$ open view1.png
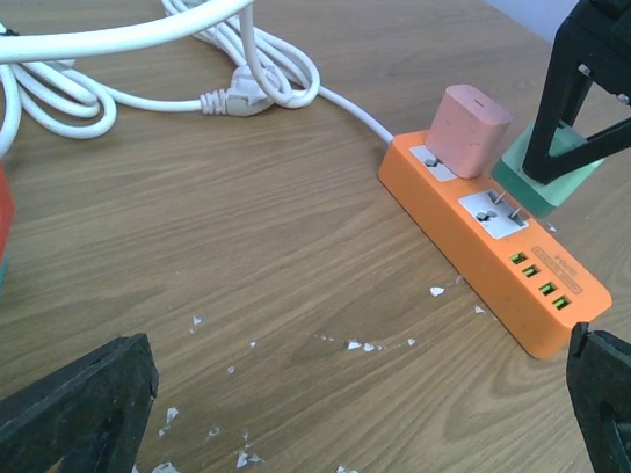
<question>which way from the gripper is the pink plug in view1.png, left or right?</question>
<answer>right</answer>
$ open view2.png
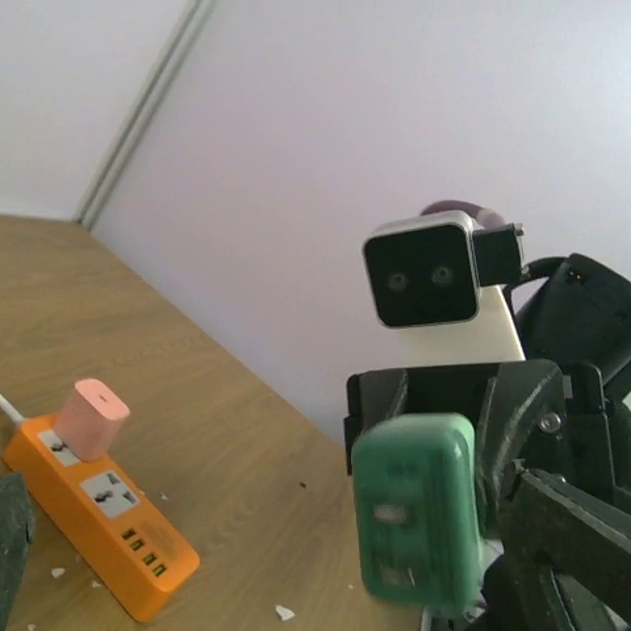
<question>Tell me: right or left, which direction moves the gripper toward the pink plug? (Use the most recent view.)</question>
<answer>left</answer>
